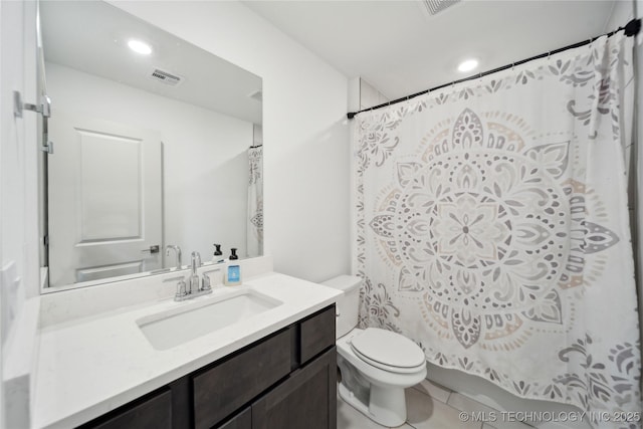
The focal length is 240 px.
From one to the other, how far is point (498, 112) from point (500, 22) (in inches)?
26.6

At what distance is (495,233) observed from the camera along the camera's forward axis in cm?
138

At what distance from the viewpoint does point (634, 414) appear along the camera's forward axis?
39.6 inches

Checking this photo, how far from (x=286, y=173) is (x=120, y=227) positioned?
91 cm

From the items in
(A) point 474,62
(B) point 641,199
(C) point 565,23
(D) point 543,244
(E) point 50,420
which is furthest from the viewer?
(A) point 474,62

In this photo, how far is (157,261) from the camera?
1.11 metres

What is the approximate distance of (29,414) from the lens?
0.42 metres

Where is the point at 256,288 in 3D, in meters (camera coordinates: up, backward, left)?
(-0.36, -1.19, 0.31)

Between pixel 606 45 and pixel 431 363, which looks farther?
pixel 431 363

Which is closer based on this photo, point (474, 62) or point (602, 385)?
point (602, 385)

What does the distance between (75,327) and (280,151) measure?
4.01 feet

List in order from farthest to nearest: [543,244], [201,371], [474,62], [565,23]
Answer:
[474,62] > [565,23] > [543,244] > [201,371]

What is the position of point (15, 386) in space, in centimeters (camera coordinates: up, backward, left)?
(-27, -39, 49)

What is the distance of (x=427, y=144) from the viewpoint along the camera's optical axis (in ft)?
5.28

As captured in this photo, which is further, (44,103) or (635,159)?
(635,159)

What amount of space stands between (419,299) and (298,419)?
106 centimetres

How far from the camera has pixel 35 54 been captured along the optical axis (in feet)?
2.58

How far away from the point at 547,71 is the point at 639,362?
53.6 inches

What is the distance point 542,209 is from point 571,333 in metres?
0.62

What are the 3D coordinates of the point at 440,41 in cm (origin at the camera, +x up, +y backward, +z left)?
(121, -172, -83)

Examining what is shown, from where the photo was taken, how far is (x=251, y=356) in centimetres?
78

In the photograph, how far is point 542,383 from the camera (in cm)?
128

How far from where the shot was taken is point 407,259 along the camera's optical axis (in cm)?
170
